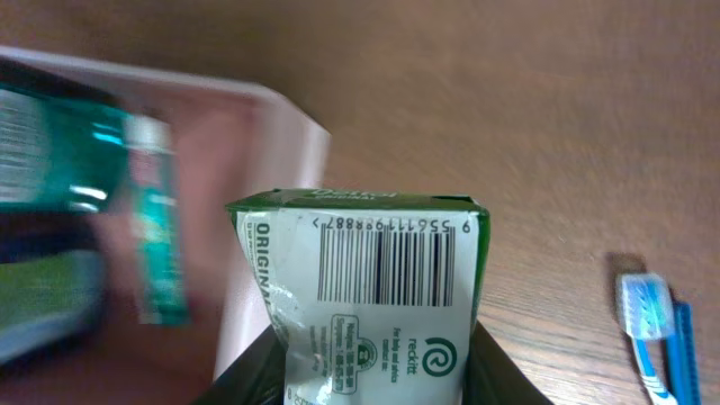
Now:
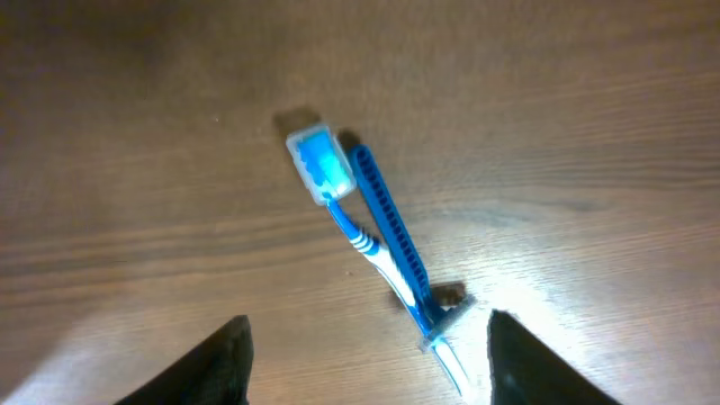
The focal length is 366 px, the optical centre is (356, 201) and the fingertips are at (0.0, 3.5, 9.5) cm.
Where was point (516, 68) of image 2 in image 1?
out of view
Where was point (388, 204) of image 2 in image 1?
[694, 360]
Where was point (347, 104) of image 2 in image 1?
[675, 264]
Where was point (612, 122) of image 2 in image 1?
out of view
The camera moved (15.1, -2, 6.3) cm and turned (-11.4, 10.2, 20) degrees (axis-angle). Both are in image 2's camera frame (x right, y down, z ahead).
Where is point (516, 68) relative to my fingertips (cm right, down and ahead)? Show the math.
In image 1: out of view, so can't triangulate
Estimated depth ≈ 18.8 cm
Right of the camera = (x − centre x) × depth / focal length = (516 − 356) × 18.8 / 366 = 8.2 cm
Down from the camera = (y − centre y) × depth / focal length = (68 − 201) × 18.8 / 366 = -6.8 cm
From the fingertips = (right, down, depth) − fingertips = (8.2, -6.8, 18.8) − (0.0, 3.5, 9.5) = (8.2, -10.3, 9.3) cm
Is that point where the fingertips would close? no
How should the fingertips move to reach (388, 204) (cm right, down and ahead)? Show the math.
In image 1: (694, 360)
Lens distortion: small
Corrected for the turn = (694, 360) rotated by (11.4, -10.2, -20) degrees = (598, 173)
Parallax in x = 598 − 388 = 210 px
Pixels from centre = 598 − 356 = 242 px
Depth = (focal length × move right − pixels from centre × move ahead) / parallax = (366 × 15.1 − 242 × 6.3) / 210 = (5526.6 − 1524.6) / 210 = 4002 / 210 = 19.1 cm
Right of the camera = (x − centre x) × depth / focal length = (388 − 356) × 19.1 / 366 = 1.7 cm
Down from the camera = (y − centre y) × depth / focal length = (204 − 201) × 19.1 / 366 = 0.2 cm
From the fingertips = (right, down, depth) − fingertips = (1.7, 0.2, 19.1) − (0.0, 3.5, 9.5) = (1.7, -3.3, 9.6) cm
Is that point where the fingertips would close? no
